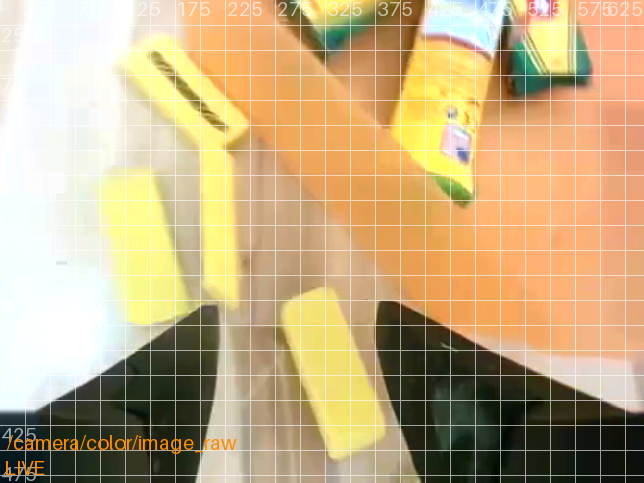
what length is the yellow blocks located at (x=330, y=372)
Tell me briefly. Maybe 5.7 centimetres.
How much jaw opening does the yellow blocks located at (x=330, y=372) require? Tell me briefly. About 2.2 centimetres, judging by the image.
